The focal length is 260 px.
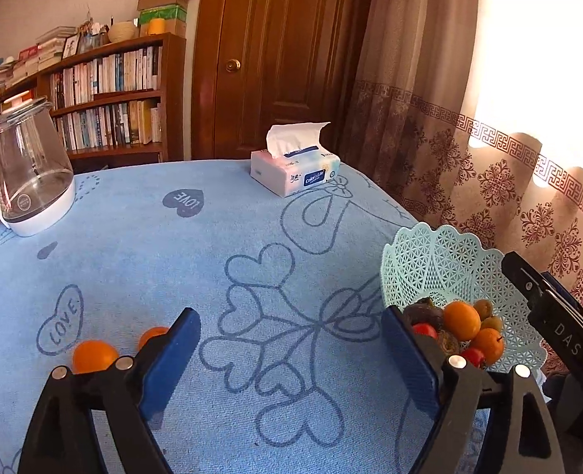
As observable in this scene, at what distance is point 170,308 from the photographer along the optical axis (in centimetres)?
20.6

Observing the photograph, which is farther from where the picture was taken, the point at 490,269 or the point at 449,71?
the point at 449,71

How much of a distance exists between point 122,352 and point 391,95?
3.358ft

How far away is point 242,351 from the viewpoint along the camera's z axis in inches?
7.39

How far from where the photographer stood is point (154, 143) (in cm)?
102.5

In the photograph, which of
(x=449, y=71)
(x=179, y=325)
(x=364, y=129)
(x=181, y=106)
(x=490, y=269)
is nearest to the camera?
(x=179, y=325)

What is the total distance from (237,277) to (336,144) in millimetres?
1175

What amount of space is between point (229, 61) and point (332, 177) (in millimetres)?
1011

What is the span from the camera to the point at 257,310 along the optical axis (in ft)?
0.728

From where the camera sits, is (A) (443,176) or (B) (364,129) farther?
(B) (364,129)

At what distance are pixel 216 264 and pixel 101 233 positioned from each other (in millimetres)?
168

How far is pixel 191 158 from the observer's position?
1.289 meters

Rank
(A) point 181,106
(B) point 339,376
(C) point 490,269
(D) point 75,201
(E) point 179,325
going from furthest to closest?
(A) point 181,106, (D) point 75,201, (C) point 490,269, (B) point 339,376, (E) point 179,325

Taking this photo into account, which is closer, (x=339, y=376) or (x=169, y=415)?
(x=169, y=415)

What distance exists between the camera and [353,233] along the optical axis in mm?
332

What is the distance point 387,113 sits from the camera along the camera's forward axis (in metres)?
0.842

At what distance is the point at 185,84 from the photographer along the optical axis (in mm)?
1039

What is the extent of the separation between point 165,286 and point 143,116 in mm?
1075

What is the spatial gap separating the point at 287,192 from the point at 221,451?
1.100 feet

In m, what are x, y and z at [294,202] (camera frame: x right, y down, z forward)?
(0.005, -0.050, 0.375)

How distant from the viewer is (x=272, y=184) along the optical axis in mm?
392

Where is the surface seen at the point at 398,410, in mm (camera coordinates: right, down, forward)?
(85, 136, 155)

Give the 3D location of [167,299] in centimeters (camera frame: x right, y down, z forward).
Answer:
(-11.5, 5.8, 21.3)
